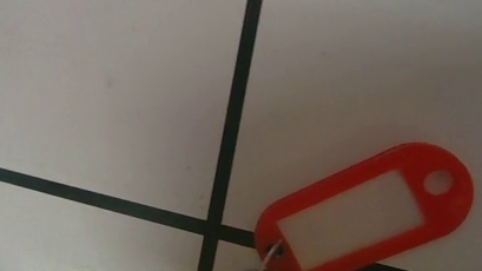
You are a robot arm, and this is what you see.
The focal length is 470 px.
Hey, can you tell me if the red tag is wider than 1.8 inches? no
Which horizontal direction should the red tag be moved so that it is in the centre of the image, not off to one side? left
